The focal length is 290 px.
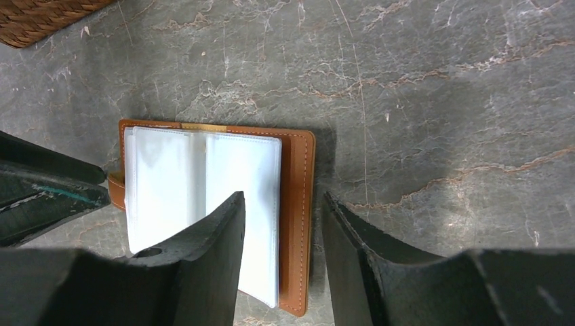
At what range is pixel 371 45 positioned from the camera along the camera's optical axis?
14.4 cm

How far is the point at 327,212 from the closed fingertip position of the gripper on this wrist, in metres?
0.031

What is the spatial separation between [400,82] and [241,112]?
0.301ft

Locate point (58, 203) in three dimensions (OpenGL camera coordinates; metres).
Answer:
(-0.146, -0.025, -0.187)

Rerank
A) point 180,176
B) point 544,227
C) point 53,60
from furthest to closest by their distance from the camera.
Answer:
point 53,60 > point 180,176 > point 544,227

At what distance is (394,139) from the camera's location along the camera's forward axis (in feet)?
0.475

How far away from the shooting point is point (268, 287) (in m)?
0.161

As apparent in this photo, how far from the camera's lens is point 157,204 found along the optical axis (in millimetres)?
197

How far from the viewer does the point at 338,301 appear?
0.345 ft

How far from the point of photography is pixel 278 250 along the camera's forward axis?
0.521 feet

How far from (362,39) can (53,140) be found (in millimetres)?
287

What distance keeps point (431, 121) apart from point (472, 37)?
0.039 m

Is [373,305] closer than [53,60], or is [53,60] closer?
[373,305]

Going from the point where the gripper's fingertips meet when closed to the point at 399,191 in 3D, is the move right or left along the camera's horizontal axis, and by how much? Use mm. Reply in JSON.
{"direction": "right", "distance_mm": 59}

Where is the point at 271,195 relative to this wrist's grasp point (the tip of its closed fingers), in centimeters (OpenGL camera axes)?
(-0.6, 0.0, -0.4)

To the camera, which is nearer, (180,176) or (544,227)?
(544,227)

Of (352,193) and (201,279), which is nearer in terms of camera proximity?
(201,279)

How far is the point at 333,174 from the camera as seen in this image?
160 millimetres

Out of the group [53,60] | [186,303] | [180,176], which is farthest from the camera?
[53,60]

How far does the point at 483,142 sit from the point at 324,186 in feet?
0.256

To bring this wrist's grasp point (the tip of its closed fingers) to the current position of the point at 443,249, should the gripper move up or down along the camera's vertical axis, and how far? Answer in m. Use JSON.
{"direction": "down", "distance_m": 0.025}

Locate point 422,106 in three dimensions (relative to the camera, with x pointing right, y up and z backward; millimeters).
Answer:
(65, 27, -138)

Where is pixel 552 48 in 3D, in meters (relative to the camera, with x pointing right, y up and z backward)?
(0.106, 0.046, -0.116)

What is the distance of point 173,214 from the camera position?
0.191 m

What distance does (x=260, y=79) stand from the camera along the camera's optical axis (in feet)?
0.566

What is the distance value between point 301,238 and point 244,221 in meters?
0.033
